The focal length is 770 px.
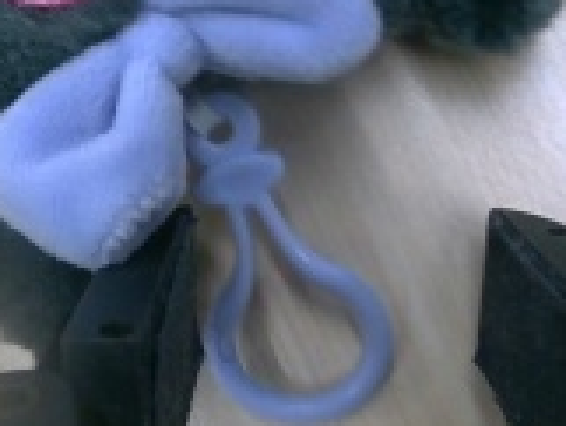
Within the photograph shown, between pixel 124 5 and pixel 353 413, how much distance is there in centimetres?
7.0

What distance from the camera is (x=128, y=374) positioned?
70mm

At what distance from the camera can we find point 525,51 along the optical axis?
4.56 inches

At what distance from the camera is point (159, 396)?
2.90 inches

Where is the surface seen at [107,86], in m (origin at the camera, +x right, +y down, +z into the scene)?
(-0.020, -0.015, 0.088)

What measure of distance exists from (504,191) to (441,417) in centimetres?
3.6

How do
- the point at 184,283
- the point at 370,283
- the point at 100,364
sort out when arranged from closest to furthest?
the point at 100,364 < the point at 184,283 < the point at 370,283

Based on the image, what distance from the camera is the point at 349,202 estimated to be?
120 millimetres

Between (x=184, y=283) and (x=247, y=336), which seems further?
(x=247, y=336)

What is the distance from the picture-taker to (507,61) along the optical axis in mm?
116

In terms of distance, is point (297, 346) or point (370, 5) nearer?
point (370, 5)

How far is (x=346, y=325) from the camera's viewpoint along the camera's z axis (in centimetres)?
12.0

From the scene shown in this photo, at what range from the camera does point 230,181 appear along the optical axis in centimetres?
11.5

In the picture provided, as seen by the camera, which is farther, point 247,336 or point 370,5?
point 247,336

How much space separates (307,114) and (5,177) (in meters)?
0.051

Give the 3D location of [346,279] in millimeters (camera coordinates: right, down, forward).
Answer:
(10, 10, 118)

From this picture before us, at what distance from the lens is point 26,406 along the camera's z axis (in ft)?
0.221

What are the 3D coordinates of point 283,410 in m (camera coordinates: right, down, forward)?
(0.000, 0.031, 0.120)

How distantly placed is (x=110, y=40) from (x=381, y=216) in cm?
5.1

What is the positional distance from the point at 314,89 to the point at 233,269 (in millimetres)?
31

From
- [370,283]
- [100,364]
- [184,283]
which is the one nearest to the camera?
[100,364]

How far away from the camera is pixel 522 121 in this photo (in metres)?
0.116

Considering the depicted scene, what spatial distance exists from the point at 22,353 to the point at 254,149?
0.057 metres
